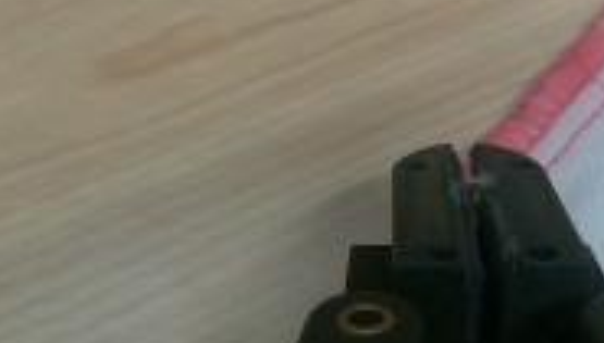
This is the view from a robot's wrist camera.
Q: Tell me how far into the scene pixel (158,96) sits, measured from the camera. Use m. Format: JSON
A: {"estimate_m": 0.131}
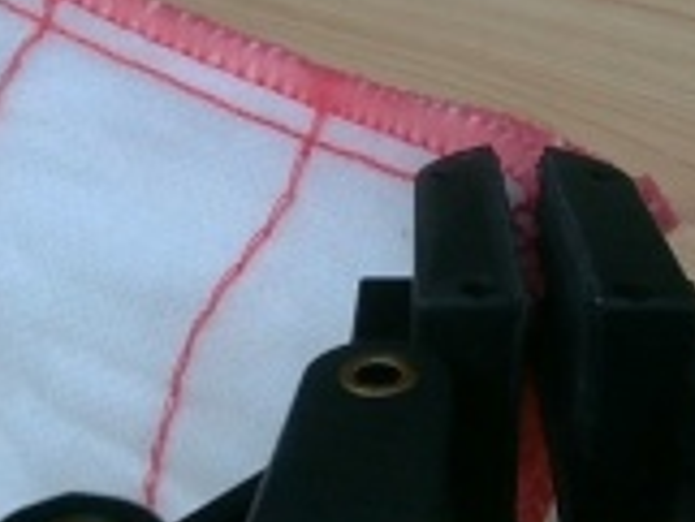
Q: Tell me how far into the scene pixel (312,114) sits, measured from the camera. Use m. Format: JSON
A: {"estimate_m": 0.117}
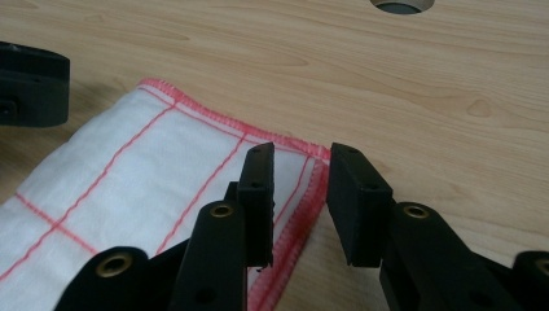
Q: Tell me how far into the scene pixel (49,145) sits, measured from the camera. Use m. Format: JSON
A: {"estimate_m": 0.169}
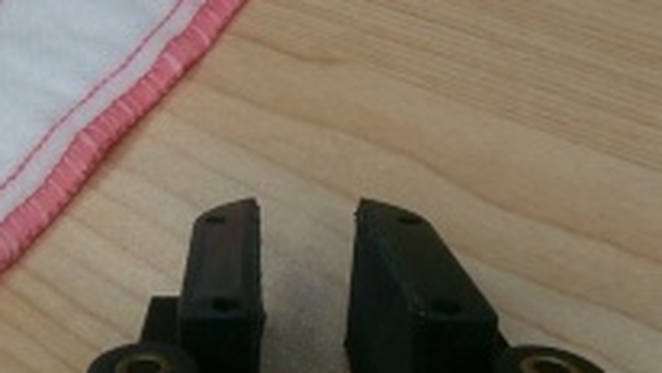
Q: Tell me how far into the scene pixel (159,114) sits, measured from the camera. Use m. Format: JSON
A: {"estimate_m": 0.136}
